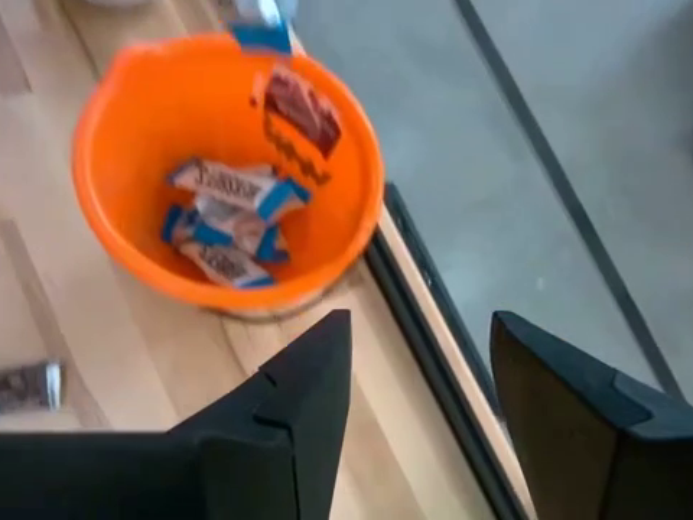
camera-to-red-and-white wrapper @ (302, 119) distance (cm) = 33.8
the spot at pixel (498, 64) to the red-and-white wrapper @ (302, 119) dist (cm) = 160.2
the spot at pixel (198, 338) depth (from camera) (cm) = 37.2
the spot at pixel (303, 231) vs the spot at pixel (244, 387) depth delta (cm) = 30.4
the spot at pixel (439, 379) vs the spot at pixel (498, 64) farther = spot at pixel (498, 64)
depth reading for the spot at pixel (647, 83) (cm) = 187.0
depth reading for the spot at pixel (656, 45) (cm) = 194.8
